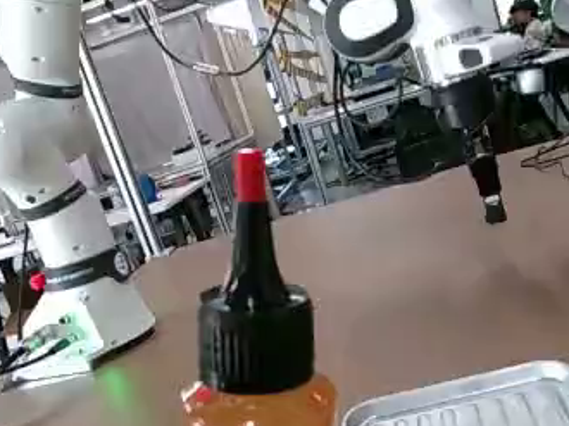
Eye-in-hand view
the spot at pixel (440, 383) z-depth (centimeters): 58
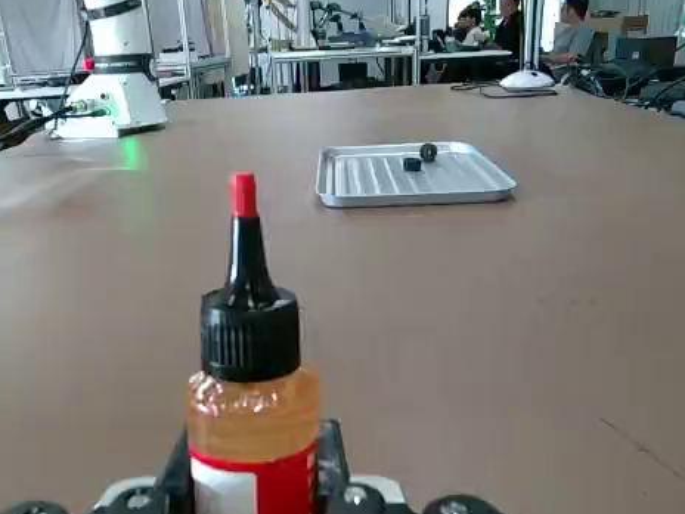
the spot at pixel (84, 254) z-depth (centimeters): 47
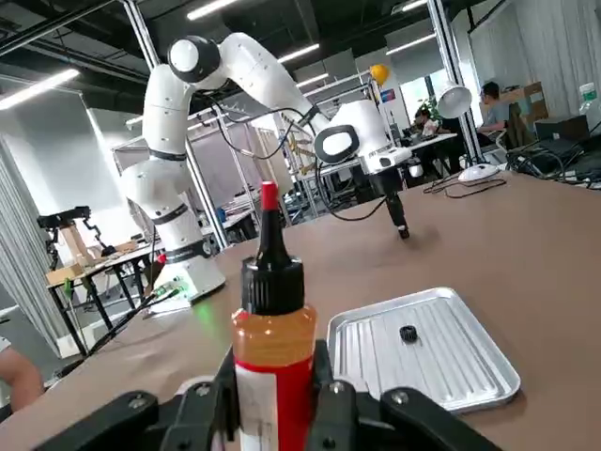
the spot at pixel (49, 217) z-depth (centimeters): 300
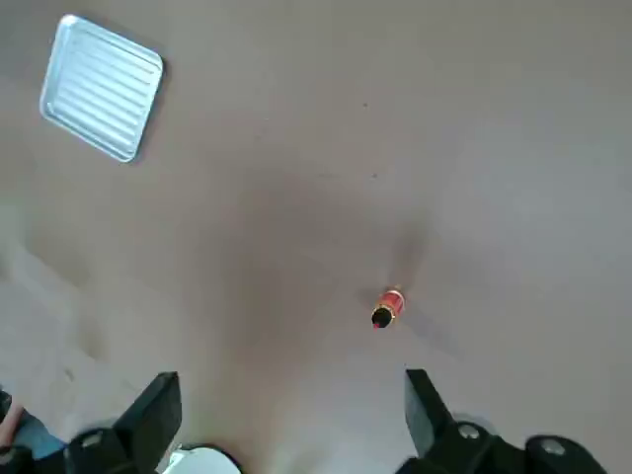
the oil @ (387, 306) z-depth (centimeters): 48
